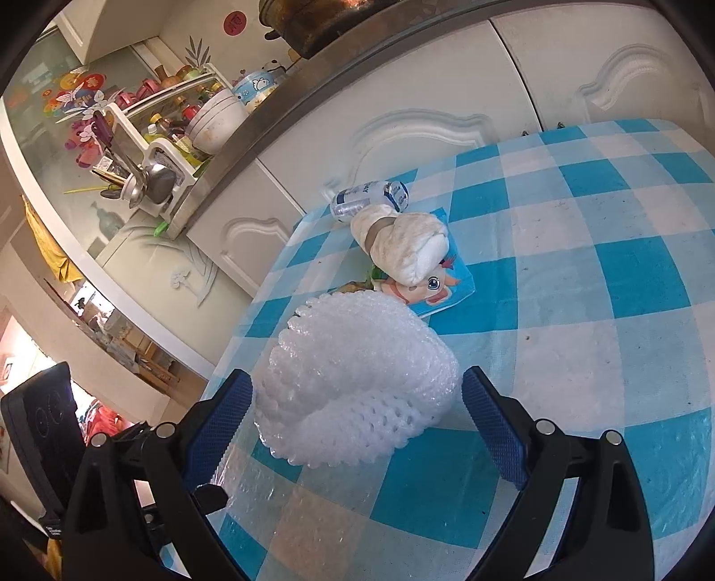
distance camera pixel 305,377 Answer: approx. 10.3 centimetres
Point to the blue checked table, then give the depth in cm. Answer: 581,313, 10.9 centimetres
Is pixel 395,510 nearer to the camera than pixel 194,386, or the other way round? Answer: pixel 395,510
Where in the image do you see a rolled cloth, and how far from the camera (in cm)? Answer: 407,248, 15.6 centimetres
